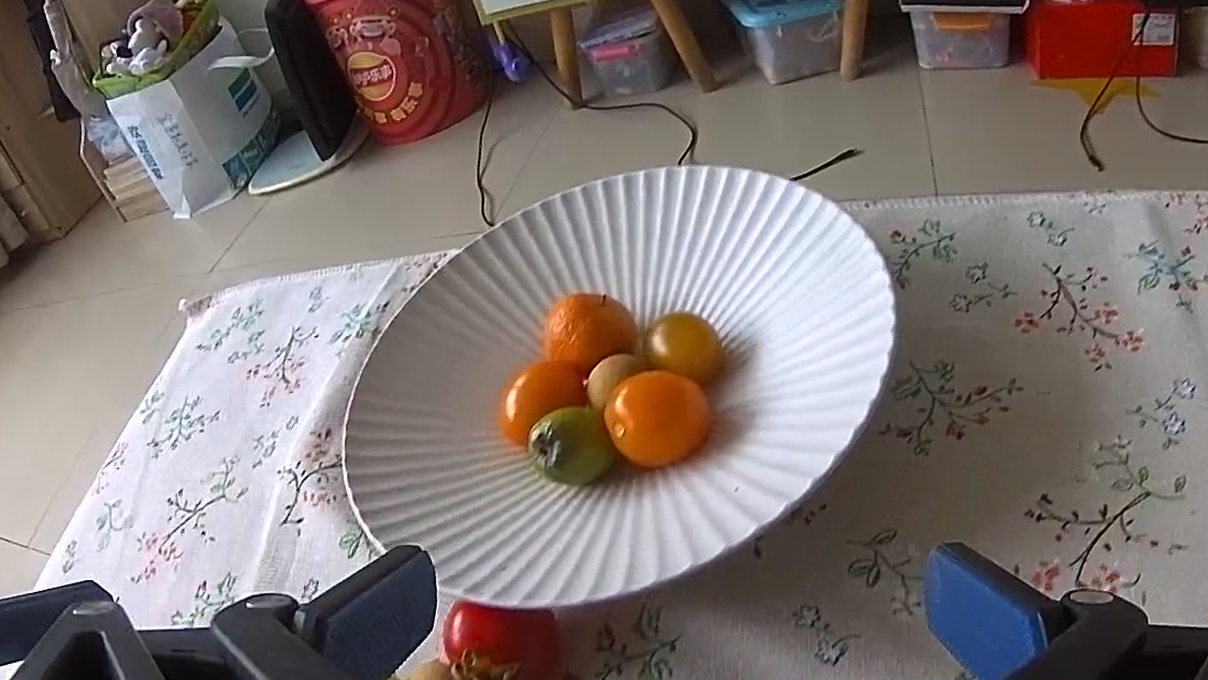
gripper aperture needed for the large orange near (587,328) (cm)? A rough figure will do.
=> 4 cm
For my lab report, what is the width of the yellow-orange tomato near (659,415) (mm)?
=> 35 mm
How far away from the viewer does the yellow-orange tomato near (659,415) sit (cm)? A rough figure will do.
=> 26 cm
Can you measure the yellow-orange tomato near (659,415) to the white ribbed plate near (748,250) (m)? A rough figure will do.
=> 0.09 m
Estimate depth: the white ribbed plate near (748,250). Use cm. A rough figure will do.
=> 32 cm
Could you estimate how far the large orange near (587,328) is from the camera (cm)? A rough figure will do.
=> 30 cm
